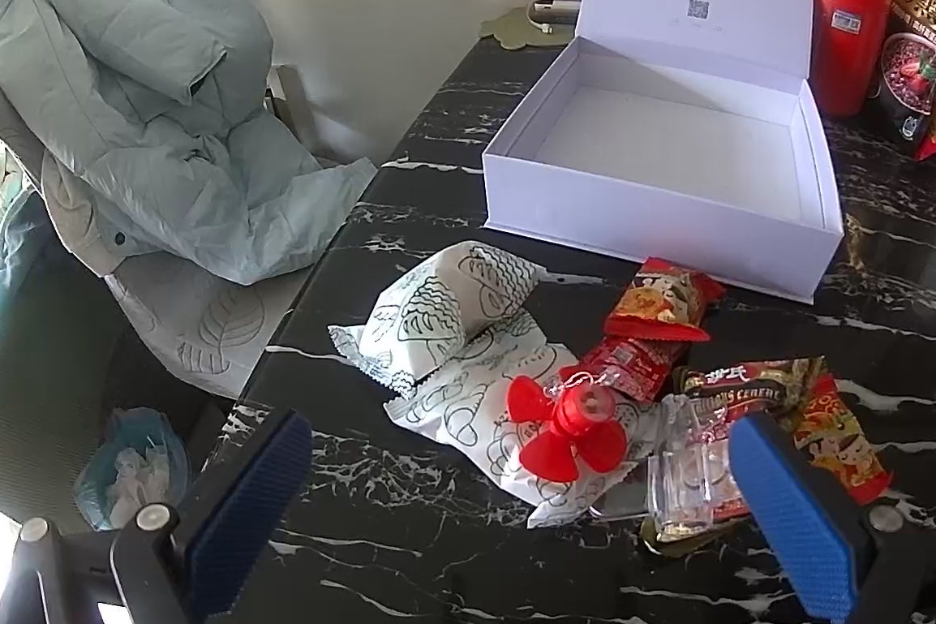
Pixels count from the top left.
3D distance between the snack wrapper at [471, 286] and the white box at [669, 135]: 26 centimetres
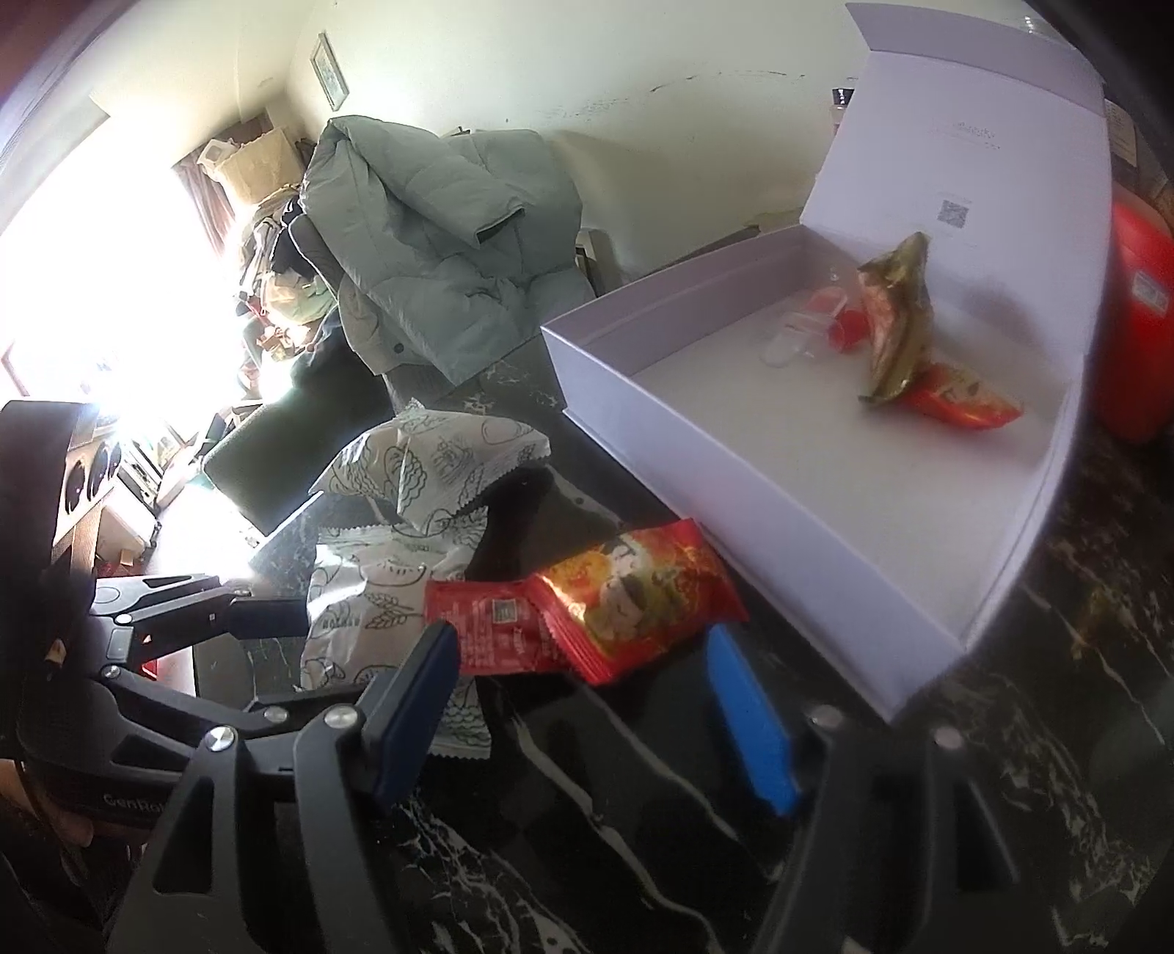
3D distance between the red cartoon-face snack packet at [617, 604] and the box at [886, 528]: 12 centimetres
